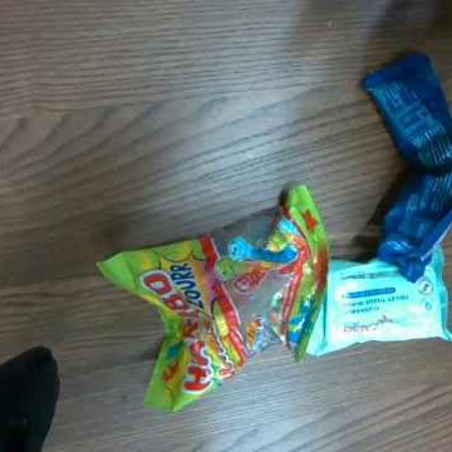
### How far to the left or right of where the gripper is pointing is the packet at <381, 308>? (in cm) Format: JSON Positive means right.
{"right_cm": 9.3}

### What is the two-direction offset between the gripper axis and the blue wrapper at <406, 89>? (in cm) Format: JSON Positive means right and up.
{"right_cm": 10.8, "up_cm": 2.9}

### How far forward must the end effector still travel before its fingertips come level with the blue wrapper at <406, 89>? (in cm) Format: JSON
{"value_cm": 26.1}

